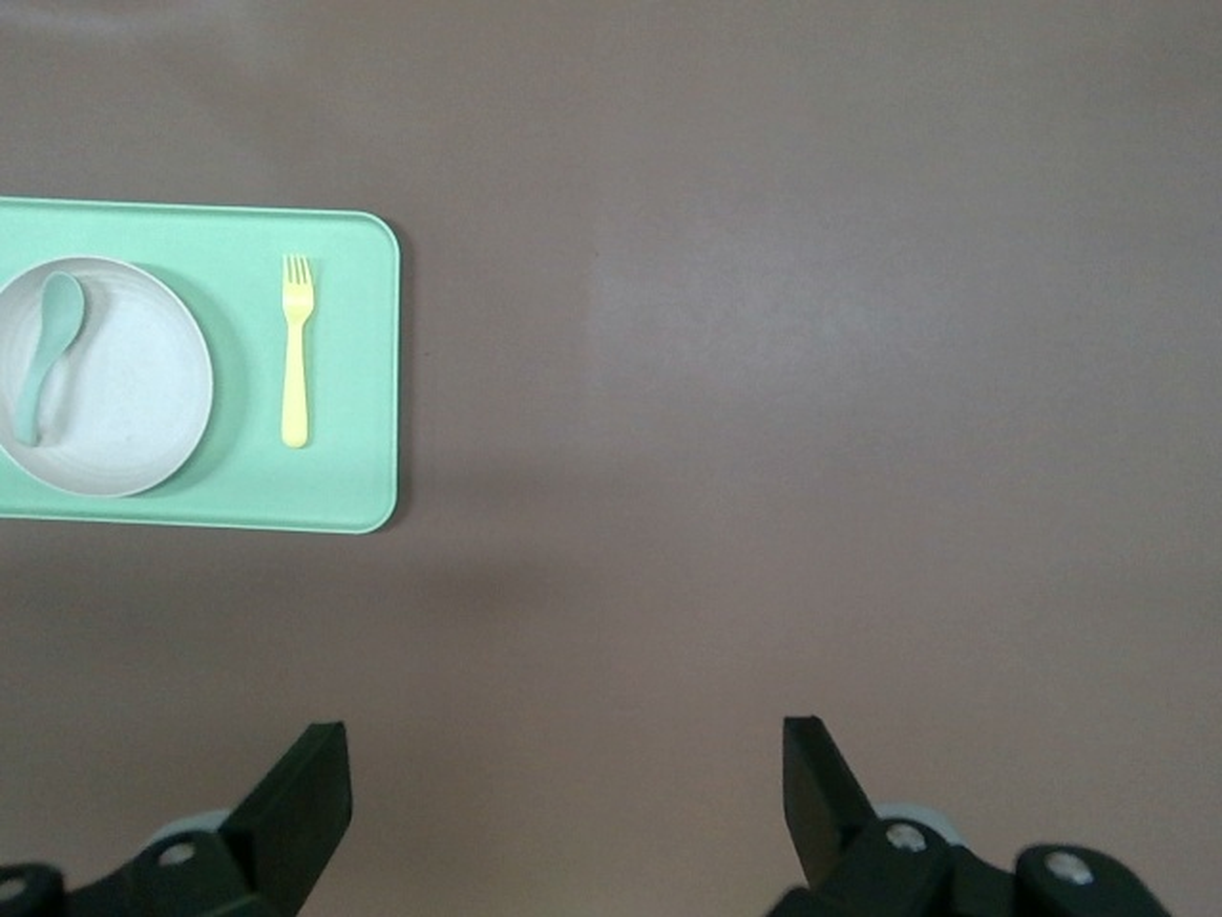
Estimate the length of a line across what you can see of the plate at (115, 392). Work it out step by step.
True size ≈ 19.8 cm
Edges: (106, 260), (106, 495)
Size in the image = 495 − 260 = 235 px
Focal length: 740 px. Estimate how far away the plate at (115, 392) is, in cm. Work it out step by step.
Depth = focal length × true size ÷ size in the image = 740 × 19.8 ÷ 235 = 62.3 cm
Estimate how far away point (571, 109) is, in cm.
59.1
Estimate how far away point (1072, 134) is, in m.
0.584
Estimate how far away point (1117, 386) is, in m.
0.607
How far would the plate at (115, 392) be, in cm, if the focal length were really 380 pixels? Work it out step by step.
Depth = focal length × true size ÷ size in the image = 380 × 19.8 ÷ 235 = 32.0 cm
